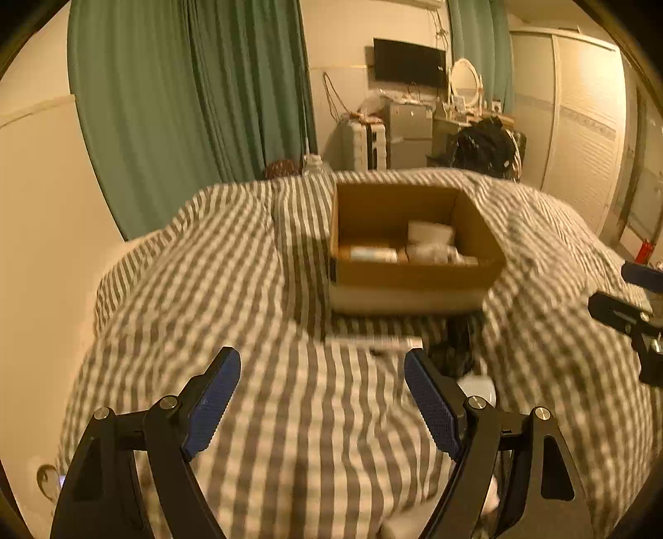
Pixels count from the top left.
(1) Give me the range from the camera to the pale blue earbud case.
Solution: I'd need a view that shows the pale blue earbud case, and this one doesn't.
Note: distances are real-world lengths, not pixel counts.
(2) Please compute the straight-line distance between point (361, 354) and point (371, 200).
Solution: The direct distance between point (361, 354) and point (371, 200) works out to 10.0 inches.
(3) Where in the image can you see an open cardboard box?
Solution: (413, 282)
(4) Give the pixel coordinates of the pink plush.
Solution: There isn't a pink plush in this view.
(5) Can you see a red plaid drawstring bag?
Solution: nope
